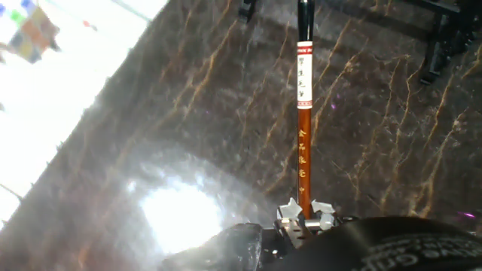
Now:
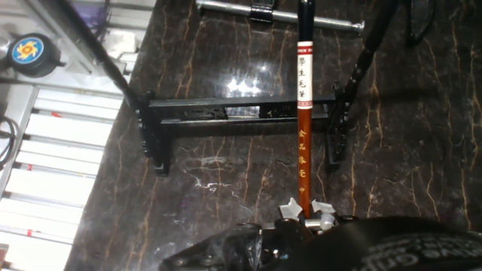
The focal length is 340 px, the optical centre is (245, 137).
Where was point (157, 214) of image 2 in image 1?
[195, 89]
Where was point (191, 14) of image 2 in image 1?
out of view
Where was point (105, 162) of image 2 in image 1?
[149, 26]
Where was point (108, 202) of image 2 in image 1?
[146, 66]
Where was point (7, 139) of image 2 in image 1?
out of view
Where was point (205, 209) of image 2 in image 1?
[246, 96]
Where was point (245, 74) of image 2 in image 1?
out of view
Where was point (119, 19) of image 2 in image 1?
out of view
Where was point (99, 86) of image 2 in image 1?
out of view
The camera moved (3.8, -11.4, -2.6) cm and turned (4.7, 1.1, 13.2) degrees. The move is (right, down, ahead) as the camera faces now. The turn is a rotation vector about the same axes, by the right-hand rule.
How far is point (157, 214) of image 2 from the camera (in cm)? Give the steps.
Same point in image 1: (195, 89)
Lens distortion: small
With the camera's turn undone = (195, 89) rotated by (-4.7, -1.1, -13.2) degrees = (182, 130)
Disparity in y = 130 - 214 = -84 px
Pixels from centre = 130 - 137 = -7 px
Depth = (focal length * move down - pixels from centre * move ahead) / disparity = (340 * (-11.4) - (-7) * (-2.6)) / (-84) = (-3876 - 18.2) / (-84) = -3894.2 / (-84) = 46.4 cm
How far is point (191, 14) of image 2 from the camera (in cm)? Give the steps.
Same point in image 1: out of view, so can't triangulate
Depth by eye ≈ 59.9 cm
